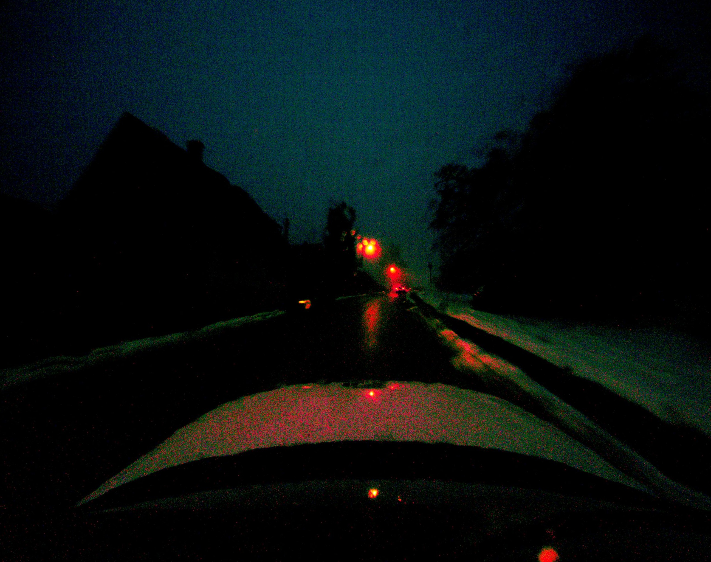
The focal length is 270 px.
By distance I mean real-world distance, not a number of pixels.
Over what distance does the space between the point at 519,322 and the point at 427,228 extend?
6.64m

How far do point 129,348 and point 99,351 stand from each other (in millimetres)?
529

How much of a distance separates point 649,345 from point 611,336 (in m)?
0.87

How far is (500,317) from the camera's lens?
8.97 metres

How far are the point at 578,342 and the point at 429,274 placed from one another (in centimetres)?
1193

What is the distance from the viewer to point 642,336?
20.2 feet

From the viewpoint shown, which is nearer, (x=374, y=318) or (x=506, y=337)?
(x=506, y=337)

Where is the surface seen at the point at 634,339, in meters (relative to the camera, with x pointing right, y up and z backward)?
(6.07, -1.30, -5.88)

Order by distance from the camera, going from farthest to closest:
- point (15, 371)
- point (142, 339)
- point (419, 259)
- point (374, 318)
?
point (419, 259), point (374, 318), point (142, 339), point (15, 371)

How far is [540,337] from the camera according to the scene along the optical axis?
5515 millimetres

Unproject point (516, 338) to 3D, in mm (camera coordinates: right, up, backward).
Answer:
(3436, -1286, -5857)

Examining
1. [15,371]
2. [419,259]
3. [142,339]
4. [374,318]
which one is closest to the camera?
[15,371]

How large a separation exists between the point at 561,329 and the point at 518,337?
1.83 meters

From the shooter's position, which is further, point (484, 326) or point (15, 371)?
point (484, 326)

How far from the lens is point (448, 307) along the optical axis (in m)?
12.7

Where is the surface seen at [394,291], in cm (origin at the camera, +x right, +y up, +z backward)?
(603, -207, -4695)

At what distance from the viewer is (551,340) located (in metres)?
5.46

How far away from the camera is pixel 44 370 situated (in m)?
4.60

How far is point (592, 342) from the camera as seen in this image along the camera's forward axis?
5.20 meters

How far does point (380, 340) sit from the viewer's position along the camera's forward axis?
276 inches

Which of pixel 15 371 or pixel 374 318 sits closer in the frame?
pixel 15 371

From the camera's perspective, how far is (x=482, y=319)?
27.9 feet

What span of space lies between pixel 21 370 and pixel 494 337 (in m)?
9.09
